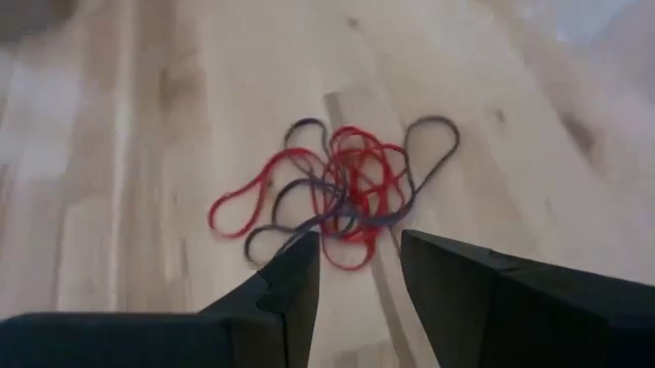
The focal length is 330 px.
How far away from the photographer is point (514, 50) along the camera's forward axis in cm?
21.7

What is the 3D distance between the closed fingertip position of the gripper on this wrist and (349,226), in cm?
8.9

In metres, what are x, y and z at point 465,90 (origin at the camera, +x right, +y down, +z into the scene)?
(0.089, -0.063, 0.215)

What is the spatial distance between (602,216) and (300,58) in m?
0.220

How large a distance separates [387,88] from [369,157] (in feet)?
0.180

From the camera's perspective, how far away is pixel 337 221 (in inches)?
7.93

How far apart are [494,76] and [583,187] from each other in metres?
0.086

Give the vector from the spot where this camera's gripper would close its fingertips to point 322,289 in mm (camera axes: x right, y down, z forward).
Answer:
(-14, 42, 82)

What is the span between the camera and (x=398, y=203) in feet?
0.648

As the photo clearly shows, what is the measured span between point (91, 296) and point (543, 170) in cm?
30.1

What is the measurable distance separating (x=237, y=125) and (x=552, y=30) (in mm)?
225

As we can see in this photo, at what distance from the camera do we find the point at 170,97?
0.909 feet

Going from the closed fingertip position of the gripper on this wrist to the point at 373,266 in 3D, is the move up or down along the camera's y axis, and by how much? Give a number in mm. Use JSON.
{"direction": "down", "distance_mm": 27}

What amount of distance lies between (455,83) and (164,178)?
0.720ft

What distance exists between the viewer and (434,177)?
0.655 ft

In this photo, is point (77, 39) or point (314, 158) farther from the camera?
point (77, 39)

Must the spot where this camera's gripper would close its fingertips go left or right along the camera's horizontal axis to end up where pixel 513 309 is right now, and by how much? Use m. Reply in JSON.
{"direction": "right", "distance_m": 0.022}

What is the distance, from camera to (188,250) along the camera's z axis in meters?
0.221

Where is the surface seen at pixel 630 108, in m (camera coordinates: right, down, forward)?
(0.172, -0.044, 0.187)

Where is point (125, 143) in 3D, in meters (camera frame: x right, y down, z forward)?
(-0.168, -0.035, 0.271)

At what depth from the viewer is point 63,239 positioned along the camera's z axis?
0.250 meters

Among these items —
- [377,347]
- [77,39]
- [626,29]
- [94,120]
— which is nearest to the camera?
[377,347]

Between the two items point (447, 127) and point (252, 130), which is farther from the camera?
point (252, 130)

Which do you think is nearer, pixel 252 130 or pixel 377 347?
pixel 377 347

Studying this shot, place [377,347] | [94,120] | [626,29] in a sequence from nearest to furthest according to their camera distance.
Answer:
[377,347]
[626,29]
[94,120]

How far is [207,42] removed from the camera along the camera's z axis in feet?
0.954

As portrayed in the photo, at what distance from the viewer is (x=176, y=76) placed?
0.934 feet
